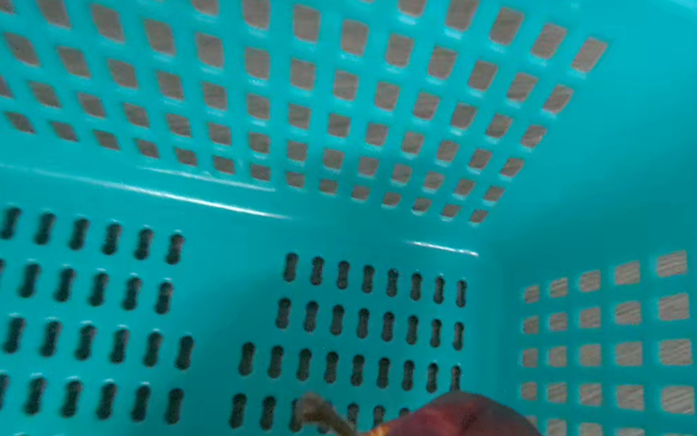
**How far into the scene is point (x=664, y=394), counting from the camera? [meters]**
0.10 m

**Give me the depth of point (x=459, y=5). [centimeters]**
11 cm

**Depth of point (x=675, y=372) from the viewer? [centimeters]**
10 cm

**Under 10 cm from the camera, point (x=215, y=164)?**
no

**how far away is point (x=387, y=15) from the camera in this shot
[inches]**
4 in

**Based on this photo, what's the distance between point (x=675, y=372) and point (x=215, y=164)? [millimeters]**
149 mm

